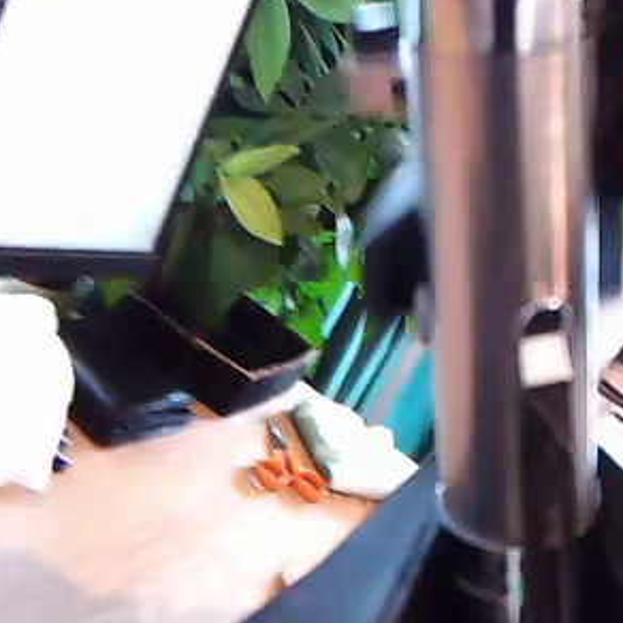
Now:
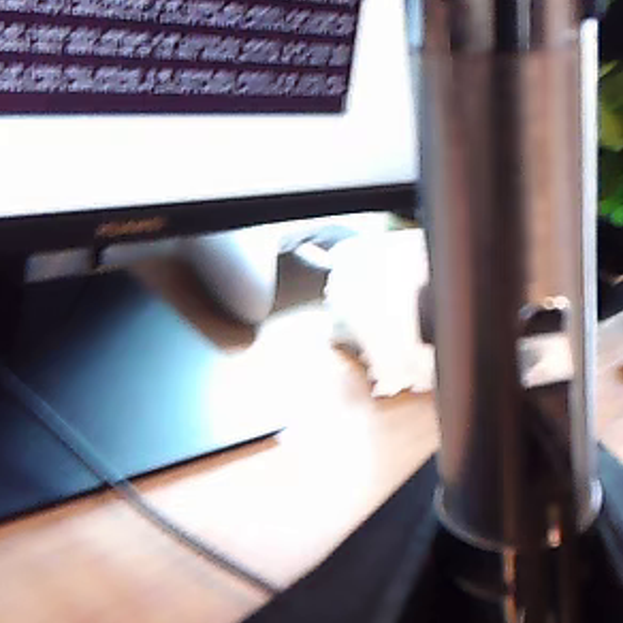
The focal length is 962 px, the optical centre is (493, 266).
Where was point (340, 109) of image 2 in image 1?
out of view
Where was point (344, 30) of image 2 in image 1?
out of view
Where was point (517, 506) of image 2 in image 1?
moved
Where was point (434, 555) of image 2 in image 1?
on the gripper
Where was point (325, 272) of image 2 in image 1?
out of view
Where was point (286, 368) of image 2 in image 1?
out of view
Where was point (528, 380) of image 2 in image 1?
moved
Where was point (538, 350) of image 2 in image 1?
moved
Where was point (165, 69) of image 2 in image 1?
out of view
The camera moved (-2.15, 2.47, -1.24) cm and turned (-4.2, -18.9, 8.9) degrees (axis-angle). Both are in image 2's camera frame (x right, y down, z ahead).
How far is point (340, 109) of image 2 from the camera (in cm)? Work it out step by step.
In image 1: out of view, so can't triangulate
Depth by eye: about 49.8 cm
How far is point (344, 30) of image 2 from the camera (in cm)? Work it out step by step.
In image 1: out of view, so can't triangulate
Depth by eye: about 48.0 cm
